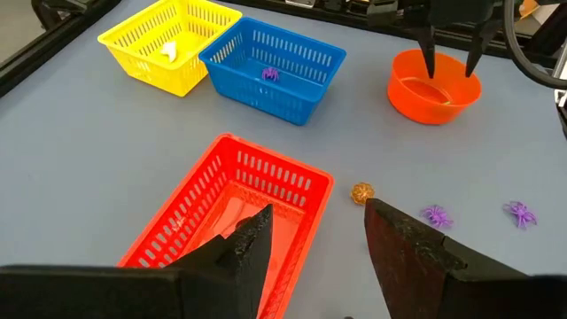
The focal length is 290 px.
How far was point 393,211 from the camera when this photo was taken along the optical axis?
0.09m

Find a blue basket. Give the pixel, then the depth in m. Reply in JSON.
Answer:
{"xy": [275, 66], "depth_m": 0.417}

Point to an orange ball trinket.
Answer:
(362,192)

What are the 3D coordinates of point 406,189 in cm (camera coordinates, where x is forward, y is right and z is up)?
(31.9, 13.4, -3.0)

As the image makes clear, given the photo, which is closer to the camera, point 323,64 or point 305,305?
point 305,305

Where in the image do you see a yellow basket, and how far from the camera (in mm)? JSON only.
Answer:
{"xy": [169, 44], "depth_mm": 413}

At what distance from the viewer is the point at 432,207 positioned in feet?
1.01

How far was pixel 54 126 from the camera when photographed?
32.3cm

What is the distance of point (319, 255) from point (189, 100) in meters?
0.25

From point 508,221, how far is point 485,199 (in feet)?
0.10

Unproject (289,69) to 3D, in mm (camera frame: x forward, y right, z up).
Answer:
(413, 5, 133)

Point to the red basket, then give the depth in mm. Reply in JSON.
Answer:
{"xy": [240, 213], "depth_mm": 281}

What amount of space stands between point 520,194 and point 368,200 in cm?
33.1

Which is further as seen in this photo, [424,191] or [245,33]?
[245,33]

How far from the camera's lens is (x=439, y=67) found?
41.6 centimetres

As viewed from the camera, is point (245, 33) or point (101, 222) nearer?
point (101, 222)

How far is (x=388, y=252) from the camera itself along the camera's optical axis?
0.08 m

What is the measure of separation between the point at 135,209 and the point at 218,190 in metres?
0.08

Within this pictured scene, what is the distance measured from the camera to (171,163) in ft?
1.02

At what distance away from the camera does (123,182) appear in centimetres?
29.0

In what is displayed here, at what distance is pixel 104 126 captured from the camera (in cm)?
33.1
